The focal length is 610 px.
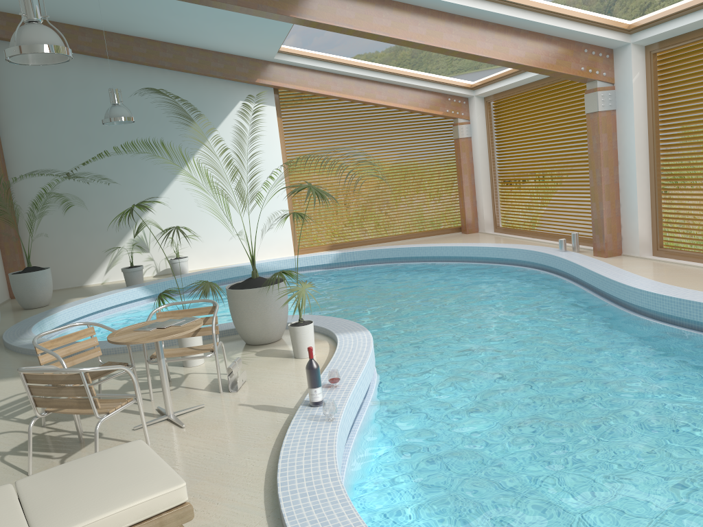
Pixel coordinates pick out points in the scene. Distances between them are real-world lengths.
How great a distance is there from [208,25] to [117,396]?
7918 millimetres

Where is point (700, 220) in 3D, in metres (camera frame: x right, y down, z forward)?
(4.82, -0.59, 8.40)

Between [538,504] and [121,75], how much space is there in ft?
38.2

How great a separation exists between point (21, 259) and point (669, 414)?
38.4 ft

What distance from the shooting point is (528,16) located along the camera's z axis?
8107 millimetres

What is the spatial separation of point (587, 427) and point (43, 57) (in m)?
5.28

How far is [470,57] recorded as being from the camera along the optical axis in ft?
28.0

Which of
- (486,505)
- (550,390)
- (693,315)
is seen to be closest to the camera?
(486,505)

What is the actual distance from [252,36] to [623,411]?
892 centimetres

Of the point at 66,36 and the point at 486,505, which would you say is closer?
the point at 486,505

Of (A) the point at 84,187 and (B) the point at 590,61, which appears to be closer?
(B) the point at 590,61

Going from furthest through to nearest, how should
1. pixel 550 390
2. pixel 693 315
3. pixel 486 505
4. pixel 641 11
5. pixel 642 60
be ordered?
pixel 641 11 > pixel 642 60 > pixel 693 315 > pixel 550 390 > pixel 486 505

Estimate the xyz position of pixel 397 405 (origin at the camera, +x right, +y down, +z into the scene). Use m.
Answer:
(0.39, 1.20, 5.15)

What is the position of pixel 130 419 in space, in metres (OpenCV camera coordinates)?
(-1.74, 1.23, 4.79)

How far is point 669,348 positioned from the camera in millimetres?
5788

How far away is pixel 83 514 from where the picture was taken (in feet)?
8.37

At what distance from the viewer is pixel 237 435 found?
426 cm

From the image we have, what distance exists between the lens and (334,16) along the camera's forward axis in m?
7.87

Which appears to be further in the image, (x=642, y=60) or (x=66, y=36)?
(x=66, y=36)

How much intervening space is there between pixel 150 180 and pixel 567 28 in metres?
8.44

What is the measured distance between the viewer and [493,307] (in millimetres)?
8105

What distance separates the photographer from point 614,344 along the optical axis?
20.0ft

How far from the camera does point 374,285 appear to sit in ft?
34.7
